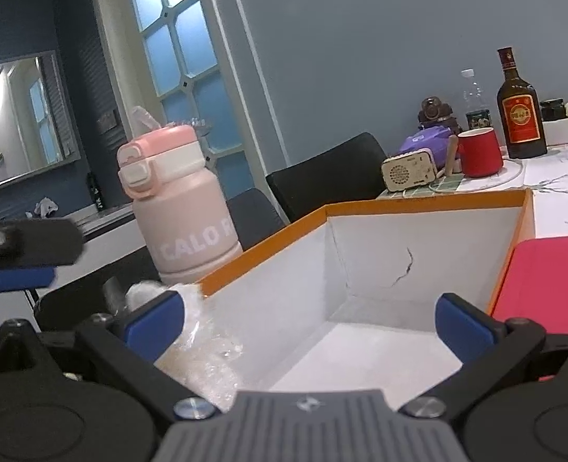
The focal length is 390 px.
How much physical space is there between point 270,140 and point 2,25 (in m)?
1.946

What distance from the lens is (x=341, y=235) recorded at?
39.7cm

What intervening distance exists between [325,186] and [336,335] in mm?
478

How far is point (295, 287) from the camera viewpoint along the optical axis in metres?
0.360

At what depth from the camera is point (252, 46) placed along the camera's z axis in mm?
1223

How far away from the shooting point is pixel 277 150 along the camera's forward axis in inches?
52.22

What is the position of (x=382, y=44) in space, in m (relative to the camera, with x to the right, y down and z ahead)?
(0.270, -0.514, 0.981)

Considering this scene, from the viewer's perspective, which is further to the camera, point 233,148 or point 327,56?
point 233,148

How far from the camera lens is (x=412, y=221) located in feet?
1.122

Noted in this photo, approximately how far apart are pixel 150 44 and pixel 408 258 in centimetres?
178.7

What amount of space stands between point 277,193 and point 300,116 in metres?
0.593

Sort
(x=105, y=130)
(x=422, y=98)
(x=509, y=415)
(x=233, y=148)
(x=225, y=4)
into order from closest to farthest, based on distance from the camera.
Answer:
1. (x=509, y=415)
2. (x=422, y=98)
3. (x=225, y=4)
4. (x=233, y=148)
5. (x=105, y=130)

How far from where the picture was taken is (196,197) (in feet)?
0.982

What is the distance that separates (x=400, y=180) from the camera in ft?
2.616

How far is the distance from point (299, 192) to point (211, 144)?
103.4 centimetres

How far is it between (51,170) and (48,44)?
81.7 cm

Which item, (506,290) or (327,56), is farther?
(327,56)

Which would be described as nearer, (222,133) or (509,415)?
(509,415)

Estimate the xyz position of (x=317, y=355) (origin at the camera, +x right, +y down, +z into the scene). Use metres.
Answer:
(0.029, 0.112, 0.341)

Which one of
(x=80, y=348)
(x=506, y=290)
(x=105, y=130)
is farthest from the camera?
(x=105, y=130)

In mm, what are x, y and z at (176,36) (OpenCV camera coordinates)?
(-493, -853, 1560)

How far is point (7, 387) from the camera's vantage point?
5.3 cm

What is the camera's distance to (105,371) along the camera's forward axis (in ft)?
0.237
